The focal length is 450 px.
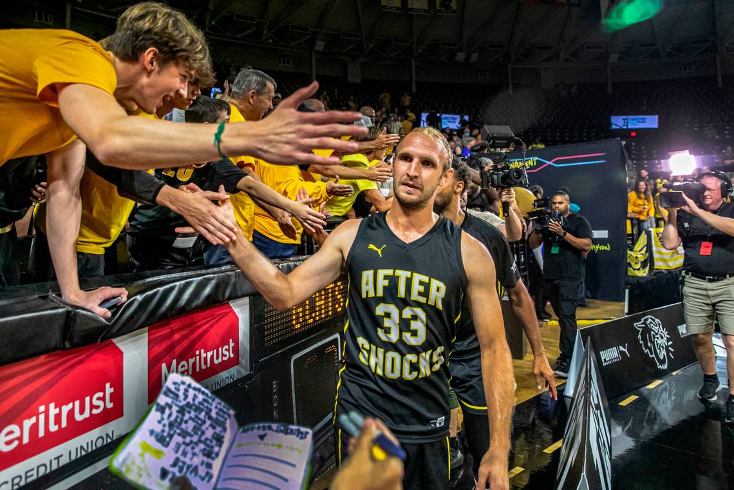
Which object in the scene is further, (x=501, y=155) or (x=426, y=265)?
(x=501, y=155)

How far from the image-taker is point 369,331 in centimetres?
190

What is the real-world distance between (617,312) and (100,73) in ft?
28.0

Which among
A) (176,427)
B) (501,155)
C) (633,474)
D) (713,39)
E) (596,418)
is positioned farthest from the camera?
(713,39)

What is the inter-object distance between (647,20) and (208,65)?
70.5ft

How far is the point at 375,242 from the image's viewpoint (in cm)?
197

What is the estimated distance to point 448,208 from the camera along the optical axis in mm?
3072

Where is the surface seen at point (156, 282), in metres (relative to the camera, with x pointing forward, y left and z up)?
(1.89, 0.88, -0.15)

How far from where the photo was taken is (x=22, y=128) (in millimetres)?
1479

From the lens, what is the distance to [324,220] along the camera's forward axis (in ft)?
7.96

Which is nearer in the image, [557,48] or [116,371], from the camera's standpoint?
[116,371]

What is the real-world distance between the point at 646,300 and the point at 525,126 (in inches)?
571

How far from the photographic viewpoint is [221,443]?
1.20 m

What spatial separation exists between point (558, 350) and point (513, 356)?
0.78 m

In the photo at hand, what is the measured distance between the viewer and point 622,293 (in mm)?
8344

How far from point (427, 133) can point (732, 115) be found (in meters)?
23.0

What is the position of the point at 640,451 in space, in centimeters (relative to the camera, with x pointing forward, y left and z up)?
(345, -208, -157)

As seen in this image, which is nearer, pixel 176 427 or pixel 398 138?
pixel 176 427

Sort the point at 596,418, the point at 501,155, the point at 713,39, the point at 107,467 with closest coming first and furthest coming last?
the point at 107,467, the point at 596,418, the point at 501,155, the point at 713,39

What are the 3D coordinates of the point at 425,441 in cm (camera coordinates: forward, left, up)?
(184, -24, -80)

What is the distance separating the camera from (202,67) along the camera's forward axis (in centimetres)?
169

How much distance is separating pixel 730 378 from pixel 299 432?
4633 mm

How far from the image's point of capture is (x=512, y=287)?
285 centimetres
